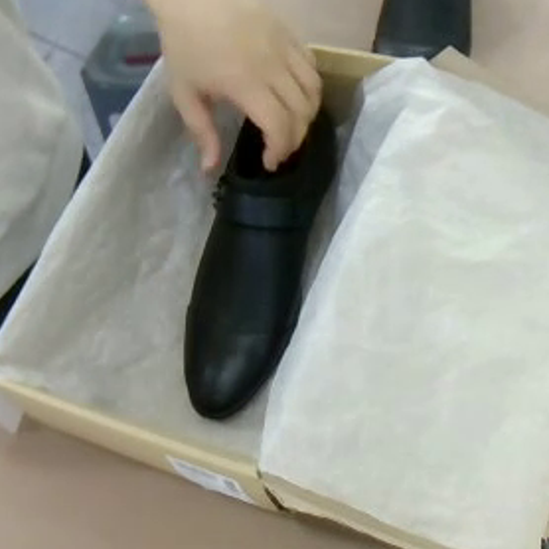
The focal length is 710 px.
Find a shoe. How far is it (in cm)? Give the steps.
Location: (245, 293)
Edge pixels: (204, 248), (301, 274)
Apparent size = √((301 - 204)² + (274 - 248)²) = 100 px
Actual size ≈ 7.3 cm
Distance from the camera = focal length × actual size / apparent size = 710 × 7.3 / 100 = 51.8 cm
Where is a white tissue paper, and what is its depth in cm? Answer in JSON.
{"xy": [417, 411], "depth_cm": 41.8}
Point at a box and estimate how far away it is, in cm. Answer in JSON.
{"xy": [216, 459], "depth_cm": 39.6}
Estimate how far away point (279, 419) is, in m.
0.40
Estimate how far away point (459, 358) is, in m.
0.44
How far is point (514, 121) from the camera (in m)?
0.47
